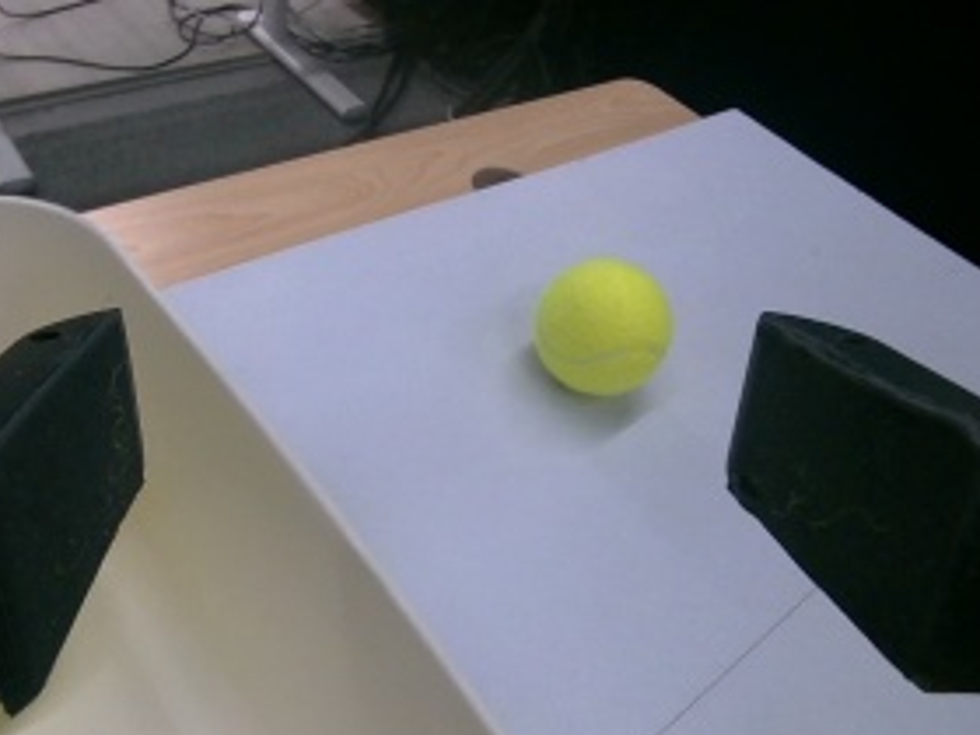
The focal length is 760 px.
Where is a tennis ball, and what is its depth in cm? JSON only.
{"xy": [603, 341], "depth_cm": 34.9}
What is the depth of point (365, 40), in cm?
203.9
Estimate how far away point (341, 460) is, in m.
0.34
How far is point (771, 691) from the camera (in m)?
0.30
